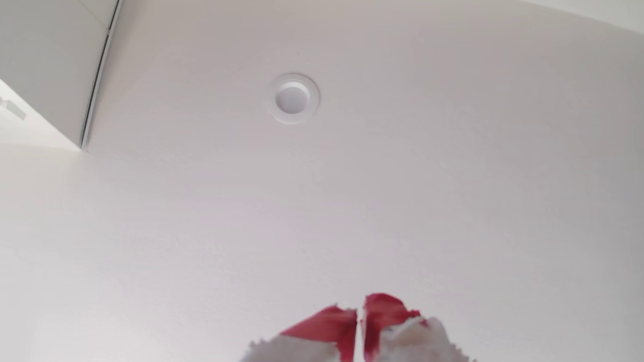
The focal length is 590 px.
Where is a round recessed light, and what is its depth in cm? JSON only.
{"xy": [292, 97], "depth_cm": 133.5}
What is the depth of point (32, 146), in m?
1.35
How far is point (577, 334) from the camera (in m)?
1.21
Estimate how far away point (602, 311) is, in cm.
121.3
